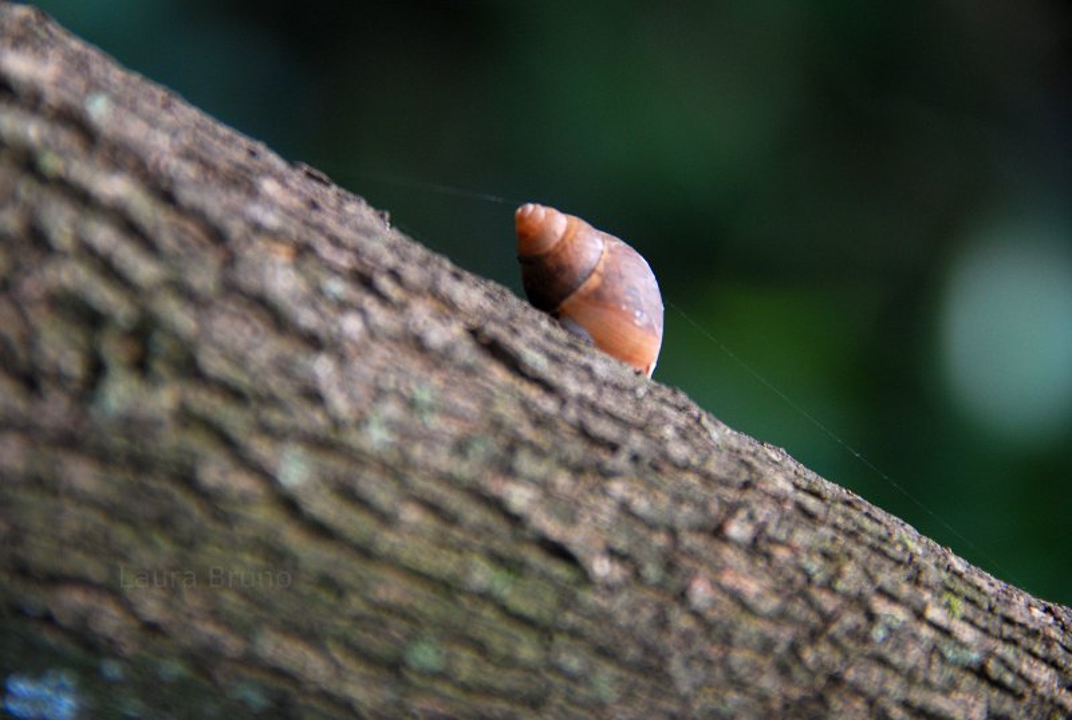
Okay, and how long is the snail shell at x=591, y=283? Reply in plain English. The object referred to as the snail shell at x=591, y=283 is roughly 0.9 inches long.
